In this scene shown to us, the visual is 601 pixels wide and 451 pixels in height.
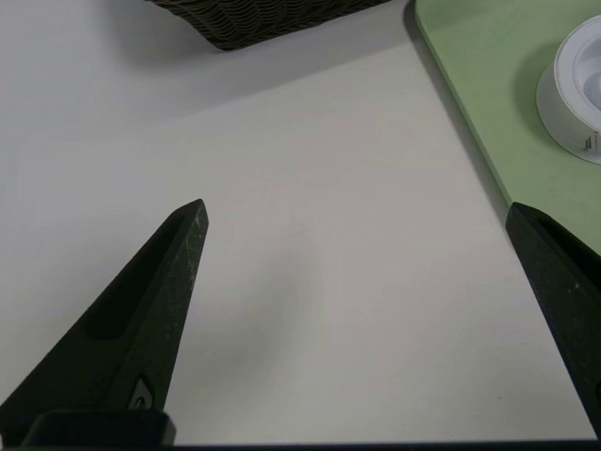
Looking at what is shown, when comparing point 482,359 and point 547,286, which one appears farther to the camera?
point 482,359

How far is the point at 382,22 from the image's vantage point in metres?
0.350

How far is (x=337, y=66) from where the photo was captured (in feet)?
1.124

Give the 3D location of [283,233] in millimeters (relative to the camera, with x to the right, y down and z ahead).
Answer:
(-12, 6, 303)

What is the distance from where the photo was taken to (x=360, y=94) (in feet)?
1.085

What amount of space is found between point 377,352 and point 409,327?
0.090 ft

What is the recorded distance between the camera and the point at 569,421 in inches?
9.38

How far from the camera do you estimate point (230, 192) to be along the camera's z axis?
320 mm

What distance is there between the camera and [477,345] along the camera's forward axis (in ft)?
0.852

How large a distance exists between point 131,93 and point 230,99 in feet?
0.296

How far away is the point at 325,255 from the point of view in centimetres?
29.3

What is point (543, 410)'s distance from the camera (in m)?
0.242

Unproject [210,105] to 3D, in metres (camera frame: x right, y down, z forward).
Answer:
(-0.075, -0.101, 0.347)

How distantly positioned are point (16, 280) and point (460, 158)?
0.354 m

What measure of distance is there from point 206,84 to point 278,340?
224mm

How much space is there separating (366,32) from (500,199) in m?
0.184

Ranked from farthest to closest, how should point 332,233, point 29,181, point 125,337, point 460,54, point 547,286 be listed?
point 29,181 > point 460,54 > point 332,233 > point 547,286 > point 125,337

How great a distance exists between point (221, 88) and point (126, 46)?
0.107 metres

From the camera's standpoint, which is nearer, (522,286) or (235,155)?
(522,286)

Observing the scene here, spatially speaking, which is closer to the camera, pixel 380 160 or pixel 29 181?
pixel 380 160

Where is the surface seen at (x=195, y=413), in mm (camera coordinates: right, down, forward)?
(-70, 126, 273)

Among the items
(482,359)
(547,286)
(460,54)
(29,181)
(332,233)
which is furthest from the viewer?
(29,181)

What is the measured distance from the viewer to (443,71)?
0.319 meters
